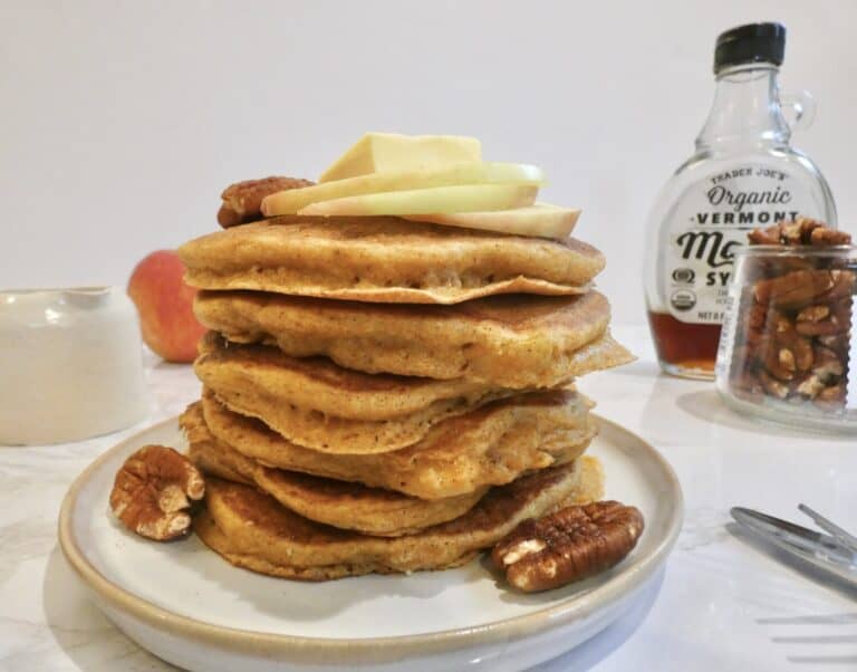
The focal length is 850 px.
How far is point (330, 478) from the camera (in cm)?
20.7
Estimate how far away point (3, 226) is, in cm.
53.3
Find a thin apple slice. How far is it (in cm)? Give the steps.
Pixel: (405, 183)
Edge pixels: (262, 201), (539, 168)
Size in the image = sqrt((539 - 262)^2 + (201 - 168)^2) = 279 px
Actual size ≈ 7.0 cm
Depth = focal length * actual size / size in the image = 850 * 7.0 / 279 = 21.3 cm
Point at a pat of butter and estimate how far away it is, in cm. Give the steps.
Pixel: (402, 154)
Edge pixels: (321, 174), (480, 144)
Size in the image = sqrt((480 - 321)^2 + (174 - 144)^2) = 162 px
Actual size ≈ 4.3 cm
Depth = focal length * actual size / size in the image = 850 * 4.3 / 162 = 22.6 cm
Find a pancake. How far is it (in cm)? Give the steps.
Pixel: (429, 335)
Edge pixels: (194, 312), (629, 355)
Size in the image = sqrt((629 - 194)^2 + (355 - 312)^2) = 437 px
Actual size ≈ 10.2 cm
Depth = focal length * actual size / size in the image = 850 * 10.2 / 437 = 19.8 cm
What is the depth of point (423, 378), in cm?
20.0
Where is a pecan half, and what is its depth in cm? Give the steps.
Pixel: (567, 545)
Edge pixels: (498, 567), (642, 520)
Size in the image = sqrt((642 - 498)^2 + (567 - 520)^2) = 151 px
Actual size ≈ 3.4 cm
Depth = focal length * actual size / size in the image = 850 * 3.4 / 151 = 19.1 cm
